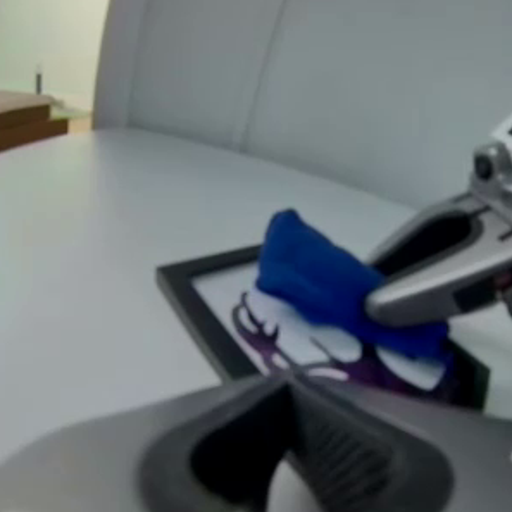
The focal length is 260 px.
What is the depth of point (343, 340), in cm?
15.7
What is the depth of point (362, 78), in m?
0.518
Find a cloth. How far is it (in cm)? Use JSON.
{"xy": [316, 274], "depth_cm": 15.1}
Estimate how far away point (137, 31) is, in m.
0.421
